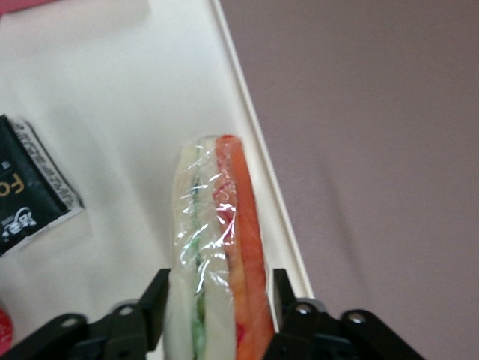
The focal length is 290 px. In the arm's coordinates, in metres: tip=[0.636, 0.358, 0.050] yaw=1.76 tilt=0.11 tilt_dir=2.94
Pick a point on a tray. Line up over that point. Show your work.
Tray: pixel (117, 82)
Going straight down, the gripper lands at: (224, 279)
Gap right in the image ≈ -0.074 m
Gap up in the image ≈ 0.122 m
Image right, in the arm's axes = (cos(yaw), sin(yaw)) = (cos(1.76), sin(1.76)) = (-0.188, 0.982)
Image up, in the arm's axes = (-sin(yaw), cos(yaw)) = (-0.982, -0.188)
Move = gap right * image right + gap up * image up = -0.074 * (-0.188, 0.982) + 0.122 * (-0.982, -0.188) = (-0.106, -0.096) m
New position = tip + move = (0.636, 0.358) + (-0.106, -0.096) = (0.530, 0.262) m
Length of the move = sqrt((-0.106)^2 + (-0.096)^2) = 0.143 m
Lined up before moving (within 0.02 m)? 0.143 >= 0.02, so no
